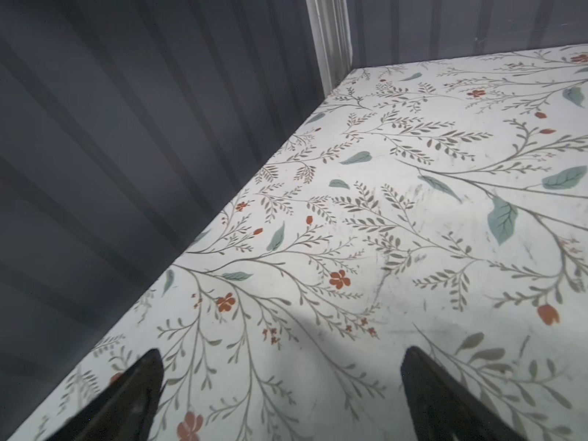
Q1. Point column 226, row 127 vs point column 73, row 167: how much deeper into the scene is the first? Give it in millimetres. Digits only.
A1. 108

Q2. Tell me how far into the scene point column 436, row 354 sits, measured from the camera. Give it in millimetres. Digits only.
A2. 135

Q3. Tell me the distance between the camera and point column 350, row 60. Give it in millimetres. Digits only.
A3. 447

Q4. Determine whether point column 269, row 253 is positioned farther from the camera than point column 511, row 262.
A4. Yes.

Q5. For this image, determine the depth of point column 6, row 117. Give it in millimetres. Digits only.
A5. 169

